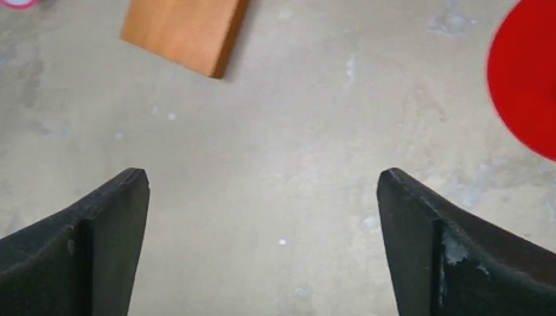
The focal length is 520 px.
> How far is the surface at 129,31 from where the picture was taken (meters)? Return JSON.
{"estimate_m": 0.502}
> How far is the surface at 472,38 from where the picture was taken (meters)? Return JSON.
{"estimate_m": 0.384}
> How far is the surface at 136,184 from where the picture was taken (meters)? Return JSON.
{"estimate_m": 0.138}
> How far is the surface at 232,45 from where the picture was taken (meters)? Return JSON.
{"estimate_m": 0.469}
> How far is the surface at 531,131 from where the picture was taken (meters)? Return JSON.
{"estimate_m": 0.356}
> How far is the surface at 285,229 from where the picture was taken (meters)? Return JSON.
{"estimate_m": 0.457}
